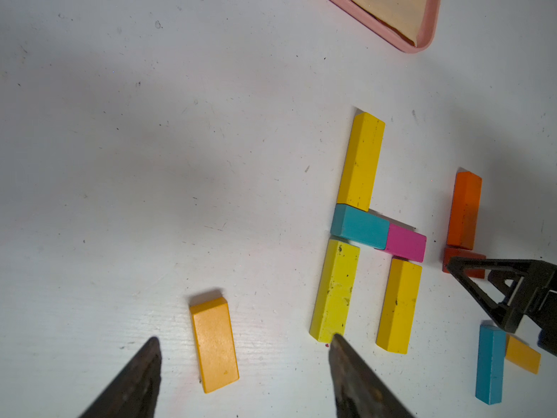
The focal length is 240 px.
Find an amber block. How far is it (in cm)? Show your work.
Pixel: (214, 345)
Endpoints: (196, 347), (234, 341)
Size in the image = sqrt((234 - 196)^2 + (347 - 341)^2) = 38 px
Physical size: about 2.9 cm
Depth = focal length * physical size / size in the image = 240 * 2.9 / 38 = 18.3 cm
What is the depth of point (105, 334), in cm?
17.1
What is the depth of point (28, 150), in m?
0.156
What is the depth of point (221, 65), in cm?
20.1
